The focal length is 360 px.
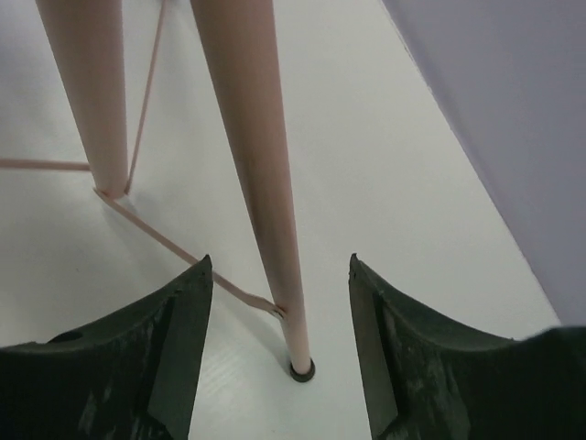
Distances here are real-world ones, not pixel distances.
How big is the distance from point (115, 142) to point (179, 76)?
148mm

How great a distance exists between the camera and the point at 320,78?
1.180 feet

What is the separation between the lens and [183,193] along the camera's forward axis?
28.2cm

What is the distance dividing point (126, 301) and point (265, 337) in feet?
0.35

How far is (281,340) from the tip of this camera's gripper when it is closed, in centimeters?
16.0

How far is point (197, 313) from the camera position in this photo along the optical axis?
0.12 metres

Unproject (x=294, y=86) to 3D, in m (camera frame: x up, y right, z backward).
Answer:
(0.130, -0.001, -0.345)

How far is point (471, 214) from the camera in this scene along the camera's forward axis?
40.7cm

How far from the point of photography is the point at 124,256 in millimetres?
256

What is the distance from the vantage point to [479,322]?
379mm

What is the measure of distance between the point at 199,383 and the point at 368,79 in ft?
1.09

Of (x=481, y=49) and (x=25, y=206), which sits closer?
(x=25, y=206)

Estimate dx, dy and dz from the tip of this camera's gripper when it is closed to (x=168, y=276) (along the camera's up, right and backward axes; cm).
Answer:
(-2.1, -8.8, -11.6)

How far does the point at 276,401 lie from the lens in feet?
0.91

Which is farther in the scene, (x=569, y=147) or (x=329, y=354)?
(x=569, y=147)

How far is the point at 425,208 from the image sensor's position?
38.0cm

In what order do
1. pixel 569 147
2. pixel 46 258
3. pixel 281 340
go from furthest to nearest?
pixel 569 147, pixel 281 340, pixel 46 258

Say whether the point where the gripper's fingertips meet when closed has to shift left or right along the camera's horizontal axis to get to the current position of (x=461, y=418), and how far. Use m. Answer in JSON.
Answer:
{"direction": "right", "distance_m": 0.032}

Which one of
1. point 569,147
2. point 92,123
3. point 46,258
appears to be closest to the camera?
point 92,123

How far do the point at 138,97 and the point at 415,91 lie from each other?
0.30 m

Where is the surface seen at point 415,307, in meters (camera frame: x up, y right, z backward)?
(-0.022, 0.031, -0.094)

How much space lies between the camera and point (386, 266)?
0.35 metres

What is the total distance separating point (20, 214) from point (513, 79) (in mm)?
438

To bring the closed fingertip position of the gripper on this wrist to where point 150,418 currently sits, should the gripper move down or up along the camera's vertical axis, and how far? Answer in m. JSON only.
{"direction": "down", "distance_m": 0.026}

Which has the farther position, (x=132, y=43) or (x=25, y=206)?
(x=132, y=43)

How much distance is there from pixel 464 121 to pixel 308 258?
0.26 meters

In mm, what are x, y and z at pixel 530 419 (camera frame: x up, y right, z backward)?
(-22, 27, -40)
